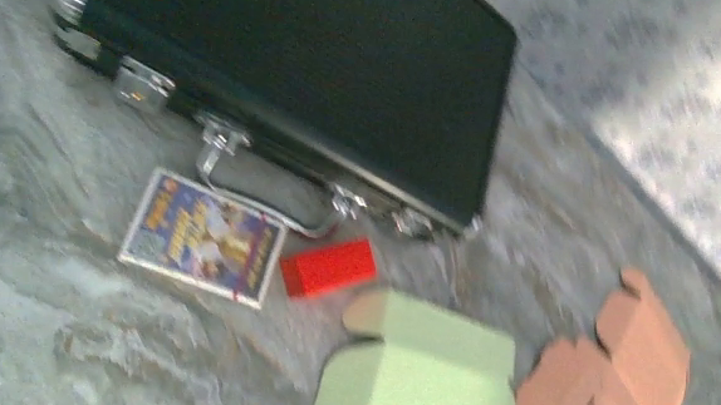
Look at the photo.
Given the red block @ (328, 267) and the small picture card @ (202, 237), the object that is smaller in reality is the red block.
Which way the red block @ (328, 267) moves to reach the small picture card @ (202, 237), left or right in the image: left.
The way the small picture card @ (202, 237) must go, vertically in the frame, to land at the closed black case @ (308, 85) is up.
The red block @ (328, 267) is the target; the vertical direction the closed black case @ (308, 85) needs to travel in the image is down.
